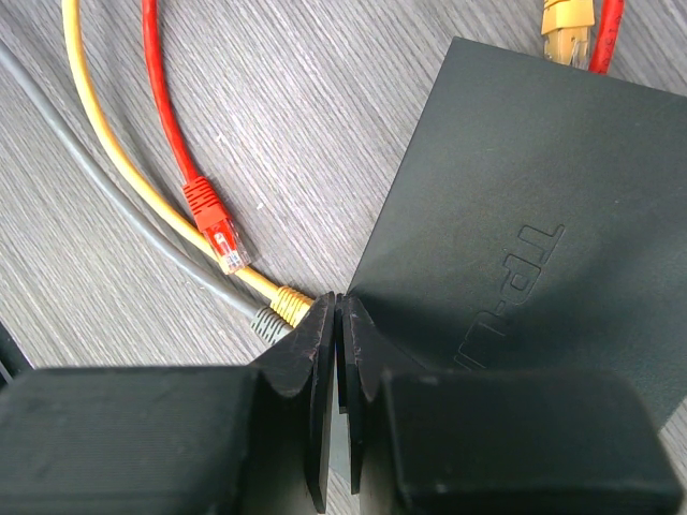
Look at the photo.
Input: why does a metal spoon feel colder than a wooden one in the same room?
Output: metal conducts heat away from your hand faster than wood does.
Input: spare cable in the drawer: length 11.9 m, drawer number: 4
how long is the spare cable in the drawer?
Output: 11.9 m
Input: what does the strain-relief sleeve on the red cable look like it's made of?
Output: it looks like flexible plastic or rubber.
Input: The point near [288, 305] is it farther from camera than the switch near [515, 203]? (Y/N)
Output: Y.
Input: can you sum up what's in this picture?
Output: a dark gripper is over a grey wood-grain surface with a flat black box and some red, yellow and grey cables.
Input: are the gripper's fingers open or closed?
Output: they look closed, or very nearly so.
